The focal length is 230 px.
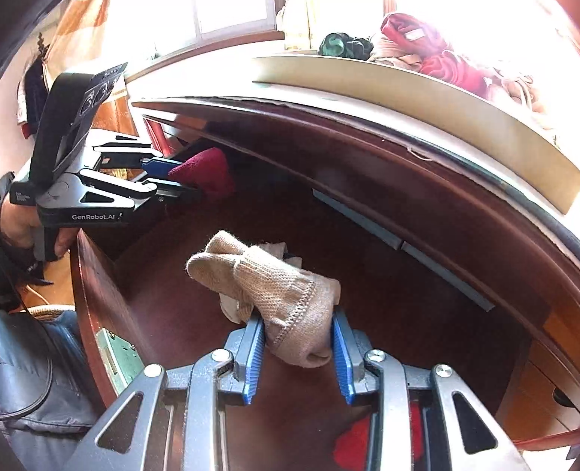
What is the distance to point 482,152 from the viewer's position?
96 millimetres

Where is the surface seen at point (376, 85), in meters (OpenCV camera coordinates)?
(0.060, -0.107, 0.129)

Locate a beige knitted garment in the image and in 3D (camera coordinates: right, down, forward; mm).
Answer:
[278, 289], at (-5, 24, 101)

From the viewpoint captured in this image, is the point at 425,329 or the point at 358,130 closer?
the point at 358,130

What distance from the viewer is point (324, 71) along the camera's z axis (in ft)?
0.497

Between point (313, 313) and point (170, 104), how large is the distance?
12.27 inches

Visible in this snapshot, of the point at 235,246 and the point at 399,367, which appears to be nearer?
the point at 399,367

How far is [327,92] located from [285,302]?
0.540 feet

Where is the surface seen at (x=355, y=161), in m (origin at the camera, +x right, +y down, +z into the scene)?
(0.035, -0.041, 0.118)

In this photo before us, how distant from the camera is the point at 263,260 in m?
0.107

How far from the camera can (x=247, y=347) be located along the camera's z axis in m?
0.080

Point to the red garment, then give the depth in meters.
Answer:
(206, 173), 0.181 meters

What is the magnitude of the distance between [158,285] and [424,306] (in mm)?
268

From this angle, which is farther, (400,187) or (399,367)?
(400,187)

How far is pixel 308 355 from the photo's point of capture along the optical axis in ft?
0.322

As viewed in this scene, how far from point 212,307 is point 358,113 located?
0.195m

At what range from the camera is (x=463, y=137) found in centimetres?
10.4

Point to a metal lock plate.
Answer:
[113, 361]

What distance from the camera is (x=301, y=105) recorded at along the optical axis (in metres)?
0.132

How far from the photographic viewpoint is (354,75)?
0.136 meters
